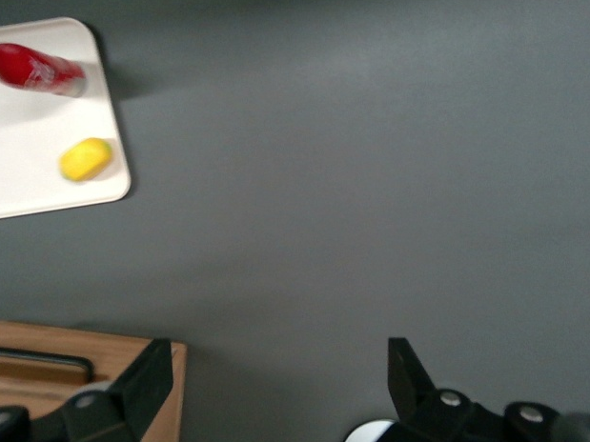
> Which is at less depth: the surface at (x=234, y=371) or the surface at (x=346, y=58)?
The nearer one is the surface at (x=346, y=58).
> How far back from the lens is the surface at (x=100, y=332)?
24.6 inches or so.
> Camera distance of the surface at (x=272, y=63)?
21.0 inches from the camera.
